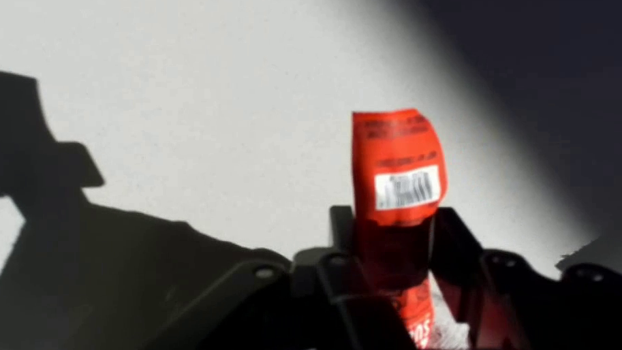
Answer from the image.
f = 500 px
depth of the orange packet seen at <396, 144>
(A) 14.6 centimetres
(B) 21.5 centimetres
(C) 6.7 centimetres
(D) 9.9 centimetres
A
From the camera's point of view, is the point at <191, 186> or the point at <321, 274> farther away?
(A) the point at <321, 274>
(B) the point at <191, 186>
B
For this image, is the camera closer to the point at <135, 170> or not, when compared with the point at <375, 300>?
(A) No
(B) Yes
A
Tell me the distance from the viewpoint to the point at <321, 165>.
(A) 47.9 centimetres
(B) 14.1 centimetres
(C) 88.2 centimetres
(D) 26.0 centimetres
D
